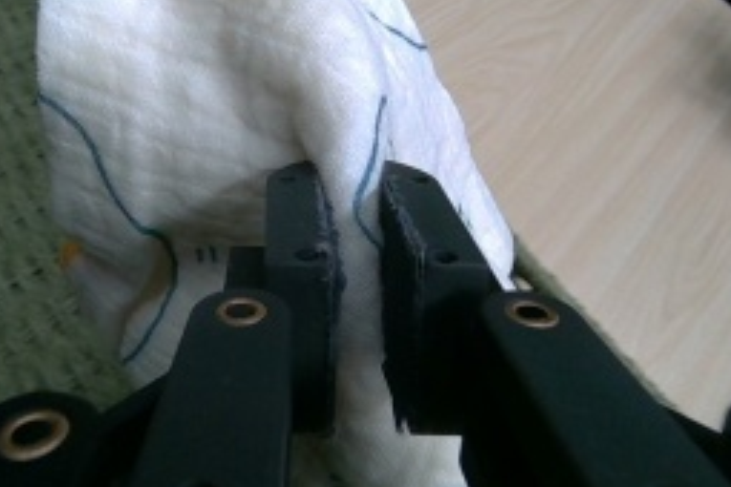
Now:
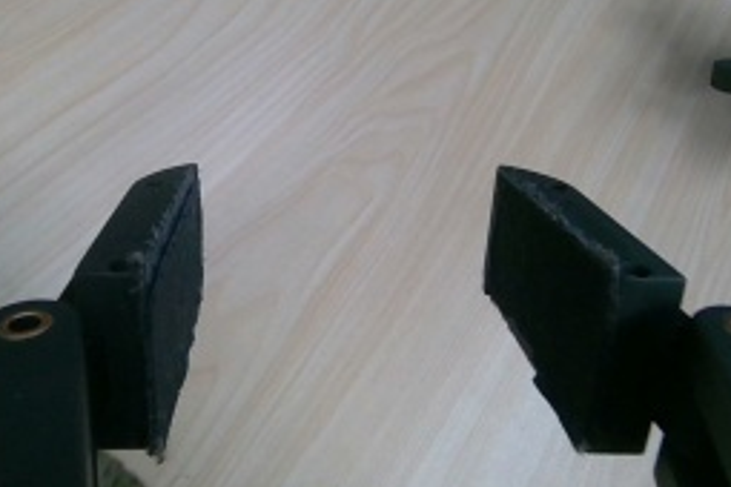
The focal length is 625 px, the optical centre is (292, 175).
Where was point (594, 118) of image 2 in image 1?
[652, 98]
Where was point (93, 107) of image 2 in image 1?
hidden
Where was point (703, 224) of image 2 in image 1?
[727, 190]
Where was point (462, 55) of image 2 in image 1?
[557, 32]
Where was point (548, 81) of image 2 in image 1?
[620, 64]
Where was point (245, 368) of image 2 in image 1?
hidden
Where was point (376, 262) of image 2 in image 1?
[486, 155]
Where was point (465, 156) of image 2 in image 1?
[554, 101]
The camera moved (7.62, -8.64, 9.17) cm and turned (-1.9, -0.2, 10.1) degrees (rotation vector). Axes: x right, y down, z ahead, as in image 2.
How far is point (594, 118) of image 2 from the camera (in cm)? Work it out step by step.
In image 1: (652, 98)
Lens distortion: small
Without the rotation = (652, 98) rotated by (1.9, 0.2, -10.1) degrees = (636, 14)
Shift in y = 14 - 118 = -104 px
Pixels from centre = 14 - 175 = -161 px
Depth = (focal length × move down - pixels from centre × move ahead) / shift = (625 × (-8.64) - (-161) × 9.17) / (-104) = (-5400 - (-1476.37)) / (-104) = -3923.63 / (-104) = 37.7 cm
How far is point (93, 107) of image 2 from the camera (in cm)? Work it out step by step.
In image 1: hidden, so can't triangulate
Estimated depth ≈ 30.1 cm
